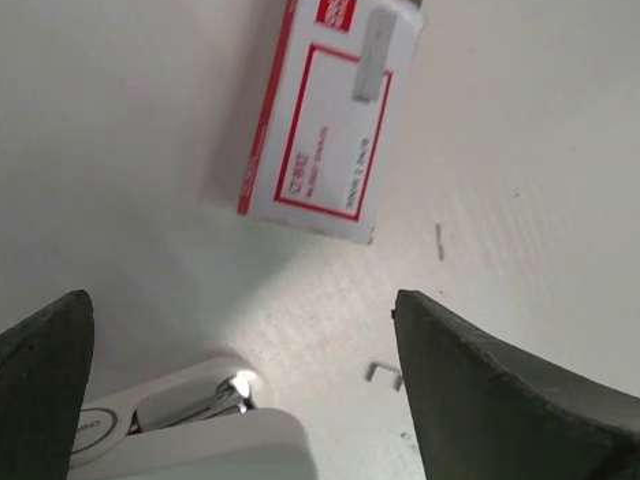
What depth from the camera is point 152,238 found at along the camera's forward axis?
153mm

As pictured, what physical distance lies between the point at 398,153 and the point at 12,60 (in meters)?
0.113

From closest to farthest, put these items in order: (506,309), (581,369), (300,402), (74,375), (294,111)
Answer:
(74,375), (294,111), (300,402), (506,309), (581,369)

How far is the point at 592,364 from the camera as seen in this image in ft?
0.806

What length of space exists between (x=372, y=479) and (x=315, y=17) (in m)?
0.147

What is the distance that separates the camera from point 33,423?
0.102 meters

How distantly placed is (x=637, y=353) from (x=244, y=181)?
0.621 ft

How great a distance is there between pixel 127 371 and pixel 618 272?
0.632 ft

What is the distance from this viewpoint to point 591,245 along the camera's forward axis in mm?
236

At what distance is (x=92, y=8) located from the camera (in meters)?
0.138

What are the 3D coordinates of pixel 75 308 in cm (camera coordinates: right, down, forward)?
(-5.6, 1.6, 12.9)

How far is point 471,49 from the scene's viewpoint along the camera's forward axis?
19.6cm

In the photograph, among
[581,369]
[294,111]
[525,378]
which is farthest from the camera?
[581,369]

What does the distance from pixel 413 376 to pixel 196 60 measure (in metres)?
0.096

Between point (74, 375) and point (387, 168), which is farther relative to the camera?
point (387, 168)

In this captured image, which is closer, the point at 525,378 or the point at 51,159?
the point at 525,378

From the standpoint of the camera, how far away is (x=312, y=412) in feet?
0.608

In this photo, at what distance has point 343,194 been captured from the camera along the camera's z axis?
16.1 centimetres

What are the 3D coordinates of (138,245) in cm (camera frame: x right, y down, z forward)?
(-4.8, 0.1, 15.2)

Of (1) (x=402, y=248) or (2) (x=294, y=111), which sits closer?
(2) (x=294, y=111)

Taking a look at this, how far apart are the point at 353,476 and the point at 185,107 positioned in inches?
5.11

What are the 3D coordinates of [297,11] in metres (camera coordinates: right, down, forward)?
(-0.006, -0.059, 0.152)

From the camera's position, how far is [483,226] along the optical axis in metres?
0.208
